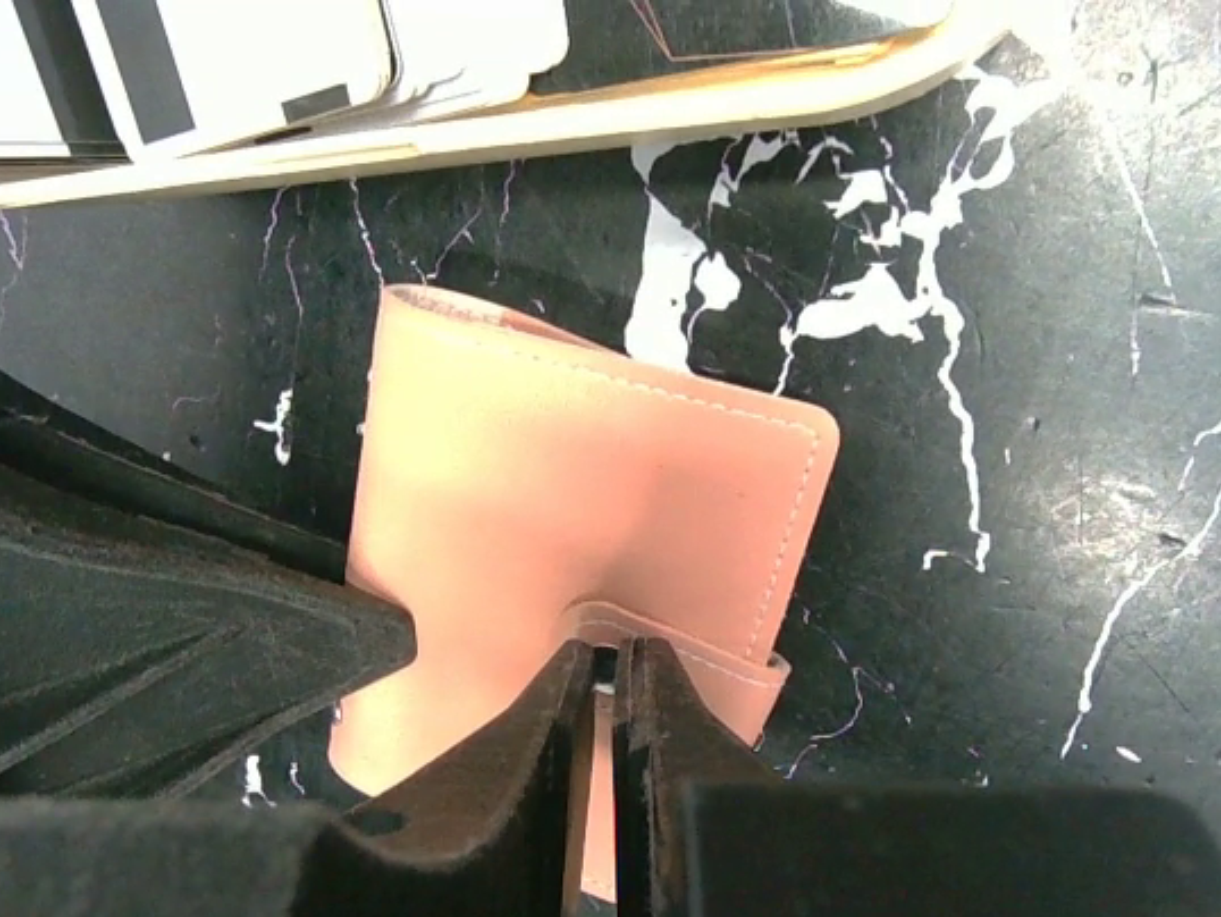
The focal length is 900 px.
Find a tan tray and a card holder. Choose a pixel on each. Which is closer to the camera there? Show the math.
Tan tray: pixel (838, 85), depth: about 8.8 cm
Card holder: pixel (554, 489), depth: about 14.6 cm
Comparison: 8.8 < 14.6
Closer: tan tray
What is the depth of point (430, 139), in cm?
10.2
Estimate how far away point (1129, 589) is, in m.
0.144
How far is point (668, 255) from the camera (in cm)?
14.3
